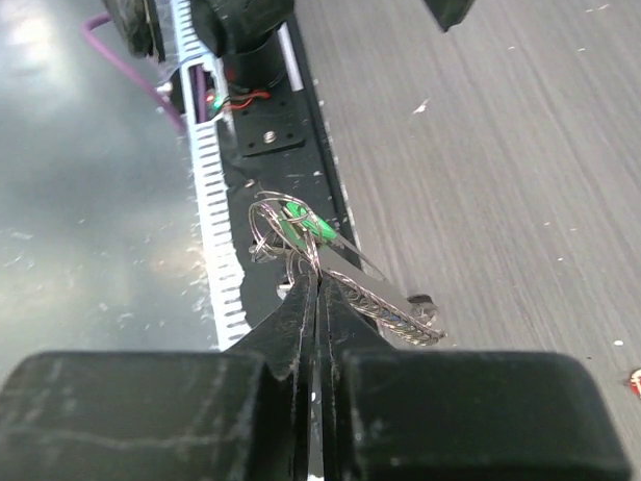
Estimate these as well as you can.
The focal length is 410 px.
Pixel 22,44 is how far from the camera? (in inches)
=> It's 19.2 in away.
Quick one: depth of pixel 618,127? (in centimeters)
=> 39.3 cm or so.
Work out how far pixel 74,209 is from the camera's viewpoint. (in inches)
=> Depth: 16.1 in.
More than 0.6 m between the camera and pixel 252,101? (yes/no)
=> No
